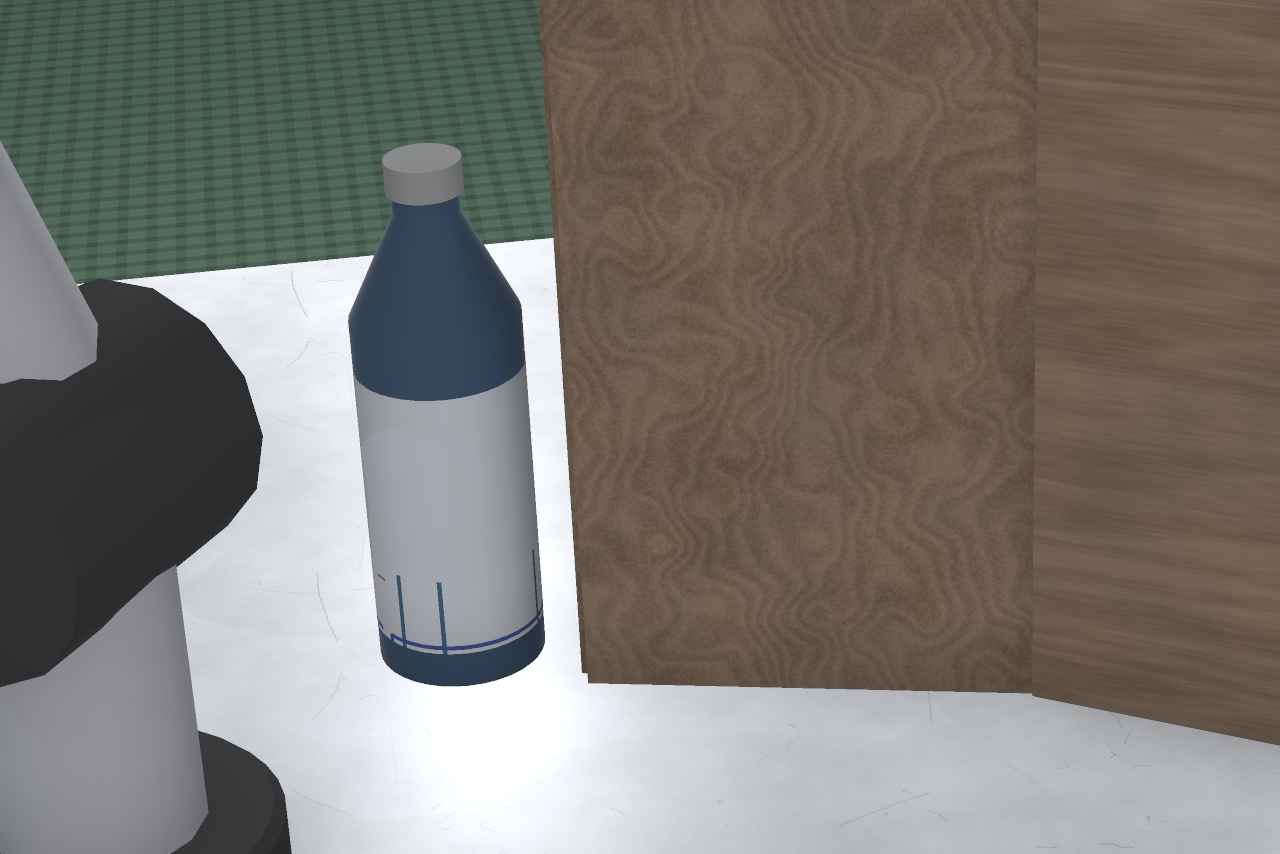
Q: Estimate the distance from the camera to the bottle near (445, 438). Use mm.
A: approximately 1210 mm
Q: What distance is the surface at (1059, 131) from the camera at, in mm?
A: approximately 1118 mm
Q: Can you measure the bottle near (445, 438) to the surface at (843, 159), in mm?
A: approximately 191 mm
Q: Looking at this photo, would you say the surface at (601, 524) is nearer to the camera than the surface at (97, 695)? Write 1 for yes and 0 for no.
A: 0
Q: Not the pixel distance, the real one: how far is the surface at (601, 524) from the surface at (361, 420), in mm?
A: approximately 101 mm
